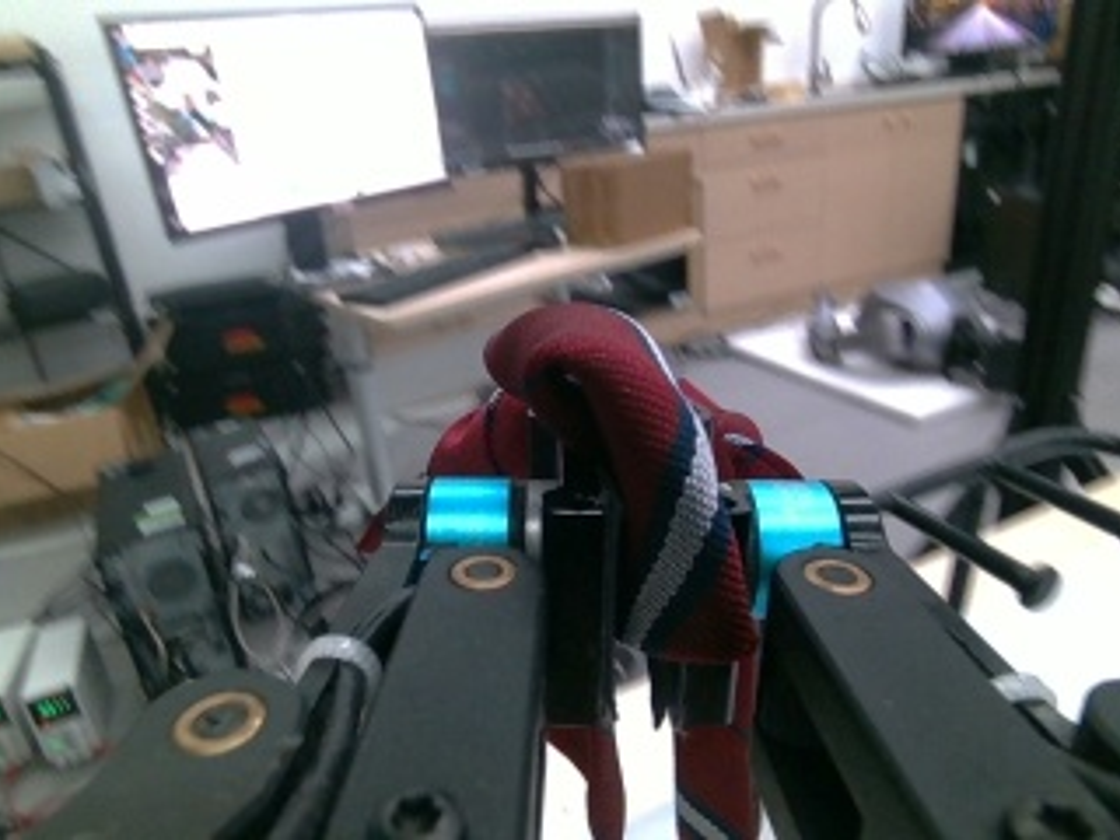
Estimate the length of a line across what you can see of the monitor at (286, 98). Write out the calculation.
Physical size ≈ 57.7 cm
Opposite edges: (136, 130), (427, 68)
Size in pixels = √((427 - 136)² + (130 - 68)²) = 298 px
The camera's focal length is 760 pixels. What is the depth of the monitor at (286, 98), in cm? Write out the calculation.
Distance from the camera = focal length × physical size / size in pixels = 760 × 57.7 / 298 = 147.2 cm
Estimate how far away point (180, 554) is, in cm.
128.0
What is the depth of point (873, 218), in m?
3.140
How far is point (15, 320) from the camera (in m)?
2.340
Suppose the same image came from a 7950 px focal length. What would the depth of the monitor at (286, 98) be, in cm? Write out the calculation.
Distance from the camera = focal length × physical size / size in pixels = 7950 × 57.7 / 298 = 1539.3 cm
